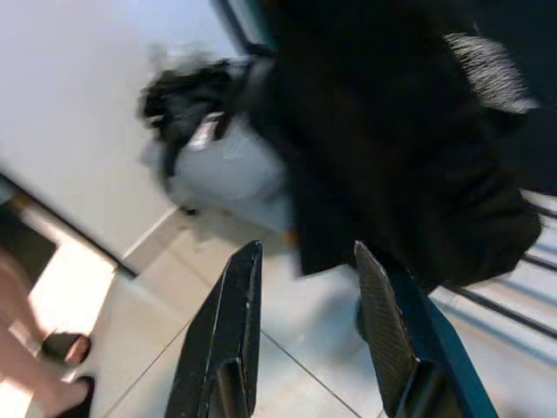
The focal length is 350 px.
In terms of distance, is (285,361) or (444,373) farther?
(285,361)

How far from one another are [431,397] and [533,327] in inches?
26.60

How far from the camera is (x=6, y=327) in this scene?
0.887 metres

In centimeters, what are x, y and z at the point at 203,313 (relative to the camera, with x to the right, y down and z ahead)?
(-1.7, 2.4, 7.8)

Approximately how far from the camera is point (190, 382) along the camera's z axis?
6.2cm

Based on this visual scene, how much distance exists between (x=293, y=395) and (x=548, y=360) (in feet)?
1.488

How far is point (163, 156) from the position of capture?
887 mm

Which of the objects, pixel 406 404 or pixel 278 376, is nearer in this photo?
pixel 406 404

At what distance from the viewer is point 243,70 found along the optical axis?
97.3 centimetres

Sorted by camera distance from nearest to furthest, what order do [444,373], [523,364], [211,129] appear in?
1. [444,373]
2. [523,364]
3. [211,129]

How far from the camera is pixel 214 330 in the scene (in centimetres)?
7.1

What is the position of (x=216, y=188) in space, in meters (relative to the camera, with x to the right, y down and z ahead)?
(-0.141, -0.036, 0.804)

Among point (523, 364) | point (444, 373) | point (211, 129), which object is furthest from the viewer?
point (211, 129)

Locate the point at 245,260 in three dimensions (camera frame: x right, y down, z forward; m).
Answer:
(-0.008, 0.015, 0.092)

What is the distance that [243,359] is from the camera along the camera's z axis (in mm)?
69

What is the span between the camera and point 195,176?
838 mm

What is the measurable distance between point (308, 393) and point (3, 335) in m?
0.761

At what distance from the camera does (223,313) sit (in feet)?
0.246

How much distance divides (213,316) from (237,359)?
0.43 inches

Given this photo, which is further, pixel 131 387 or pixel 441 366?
pixel 131 387

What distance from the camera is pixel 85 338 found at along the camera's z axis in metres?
1.141

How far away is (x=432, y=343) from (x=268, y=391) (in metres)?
0.770
